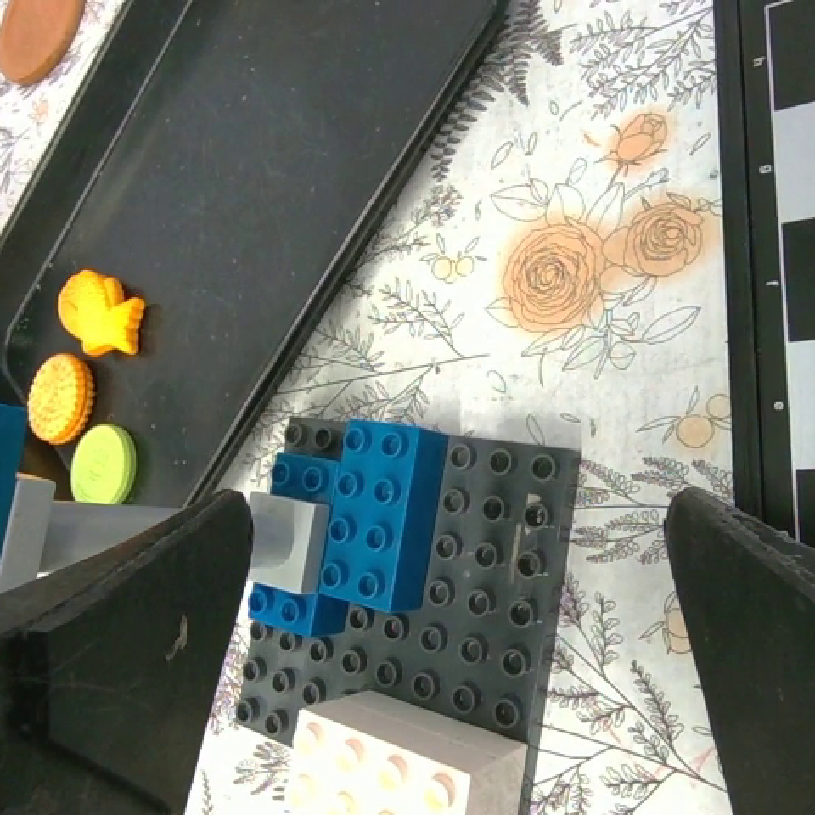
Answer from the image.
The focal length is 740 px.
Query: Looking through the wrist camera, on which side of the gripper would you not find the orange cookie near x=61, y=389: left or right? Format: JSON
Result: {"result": "right"}
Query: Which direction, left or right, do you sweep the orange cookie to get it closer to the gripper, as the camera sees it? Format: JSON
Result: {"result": "right"}
